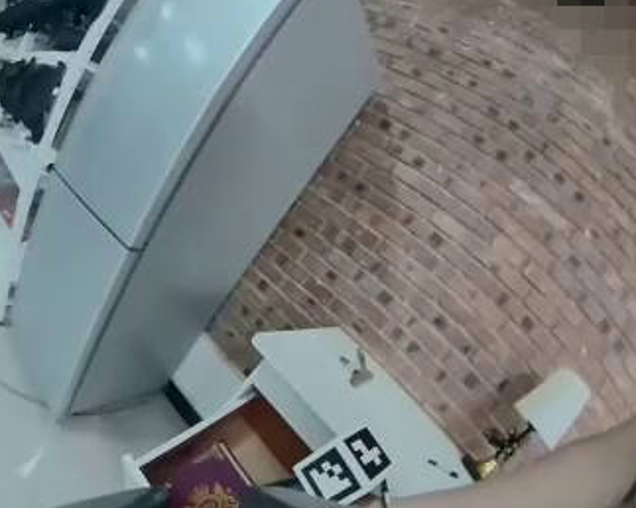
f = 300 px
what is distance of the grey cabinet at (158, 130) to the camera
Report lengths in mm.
Maybe 564 mm.
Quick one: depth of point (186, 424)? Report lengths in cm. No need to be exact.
Estimated at 102 cm.
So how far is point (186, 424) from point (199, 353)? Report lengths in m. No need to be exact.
~0.33 m
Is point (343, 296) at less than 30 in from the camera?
no
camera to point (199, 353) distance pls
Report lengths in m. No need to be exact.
Roughly 1.07 m.
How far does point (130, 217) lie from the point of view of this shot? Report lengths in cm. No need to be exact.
Somewhere near 55 cm.
